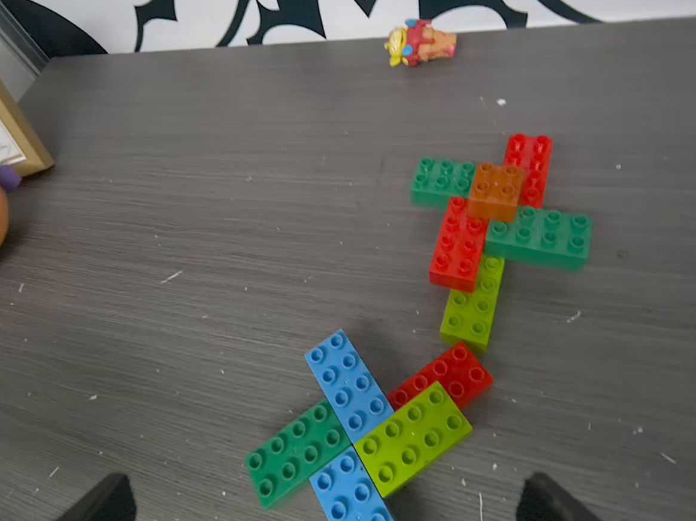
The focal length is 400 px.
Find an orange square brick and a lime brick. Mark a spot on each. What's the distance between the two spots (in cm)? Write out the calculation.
Orange square brick: pixel (495, 191), depth: about 28.1 cm
Lime brick: pixel (427, 425), depth: about 23.6 cm
Difference across the image: about 14.8 cm
Depth difference = 28.1 - 23.6 = 4.5 cm
Total distance = sqrt(difference across the image^2 + depth difference^2) = sqrt(14.8^2 + 4.5^2) = 15.5 cm
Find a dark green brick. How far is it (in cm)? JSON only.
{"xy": [547, 235], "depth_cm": 27.5}
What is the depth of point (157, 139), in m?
0.52
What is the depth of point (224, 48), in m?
0.59
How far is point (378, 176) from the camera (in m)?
0.39
